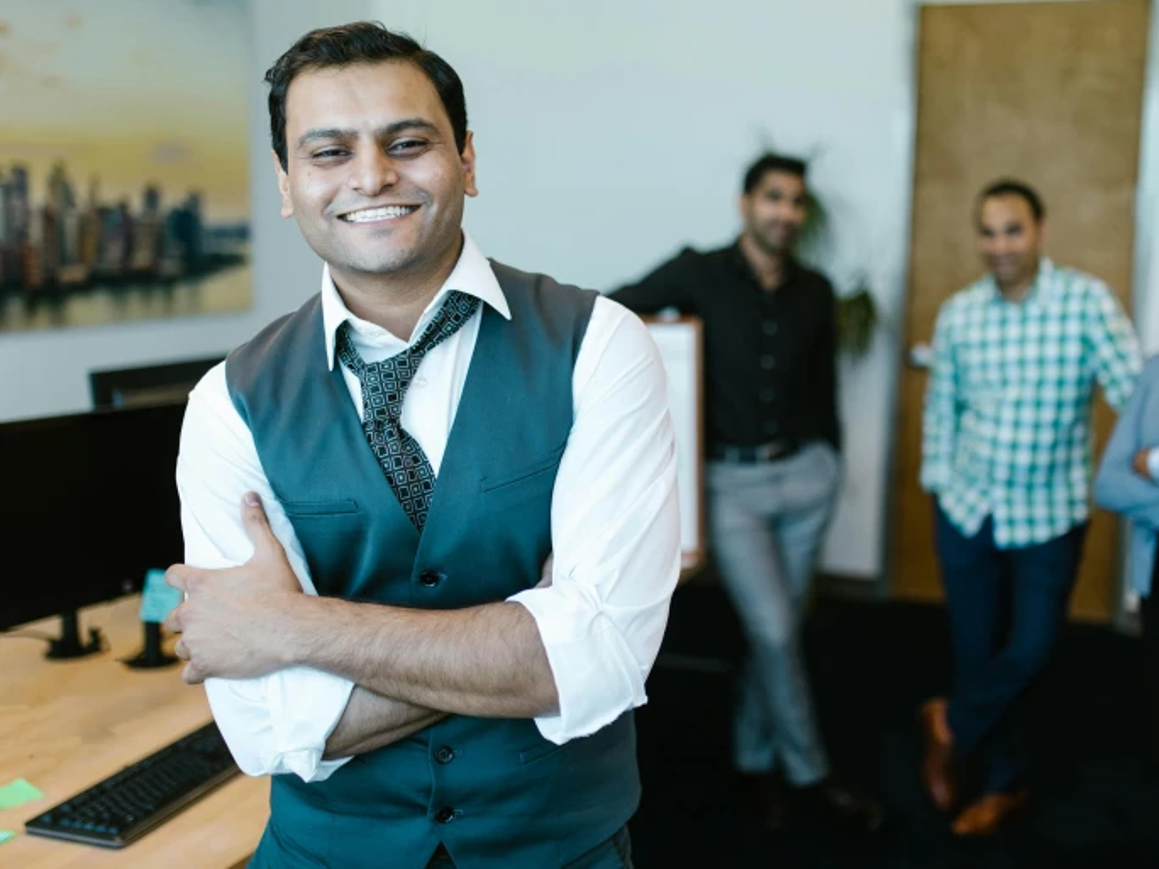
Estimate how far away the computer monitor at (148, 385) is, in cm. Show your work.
Edge pixels: (88, 375), (223, 359)
Real span ≈ 29.6 cm
Apparent span = sqrt((223 - 88)^2 + (375 - 359)^2) = 136 px
Focal length ≈ 1170 px
Depth = focal length * real span / apparent span = 1170 * 29.6 / 136 = 254.6 cm
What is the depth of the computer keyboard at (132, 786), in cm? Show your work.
Edge pixels: (26, 833), (217, 729)
Real span ≈ 29.9 cm
Apparent span = sqrt((217 - 26)^2 + (833 - 729)^2) = 217 px
Depth = focal length * real span / apparent span = 1170 * 29.9 / 217 = 161.2 cm
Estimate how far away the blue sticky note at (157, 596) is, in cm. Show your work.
Edge pixels: (160, 569), (160, 624)
Real span ≈ 9.9 cm
Apparent span = 624 - 569 = 55 px
Depth = focal length * real span / apparent span = 1170 * 9.9 / 55 = 210.6 cm
